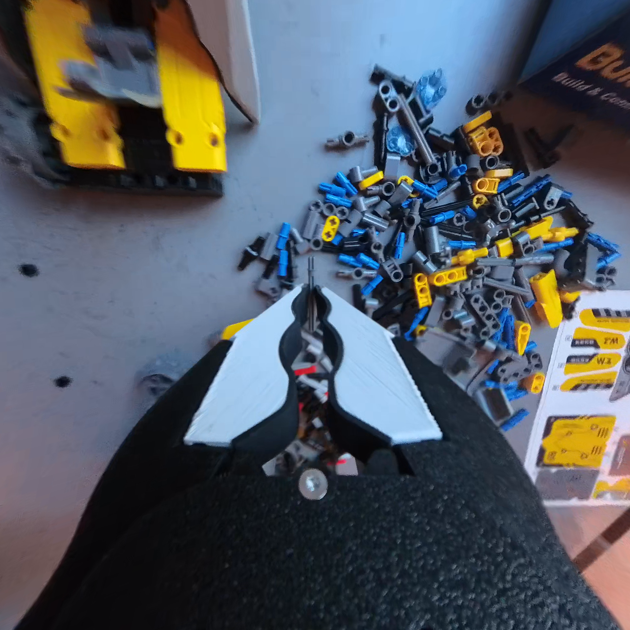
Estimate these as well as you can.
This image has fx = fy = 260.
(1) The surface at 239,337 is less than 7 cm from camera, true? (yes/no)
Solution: no
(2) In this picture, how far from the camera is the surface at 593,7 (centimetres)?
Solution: 10 cm
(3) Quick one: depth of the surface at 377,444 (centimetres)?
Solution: 6 cm
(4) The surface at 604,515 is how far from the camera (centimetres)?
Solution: 24 cm
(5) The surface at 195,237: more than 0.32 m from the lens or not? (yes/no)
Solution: no
